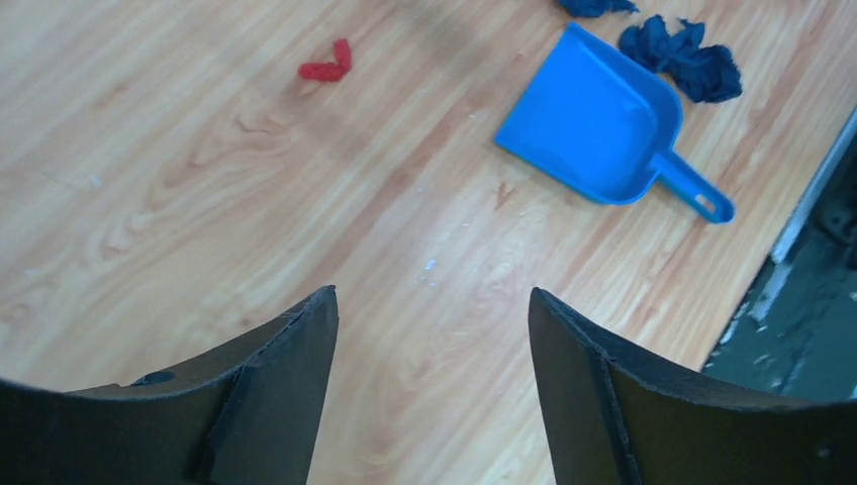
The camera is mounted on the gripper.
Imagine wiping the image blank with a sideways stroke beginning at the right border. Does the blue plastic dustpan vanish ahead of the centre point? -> yes
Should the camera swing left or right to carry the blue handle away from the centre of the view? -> left
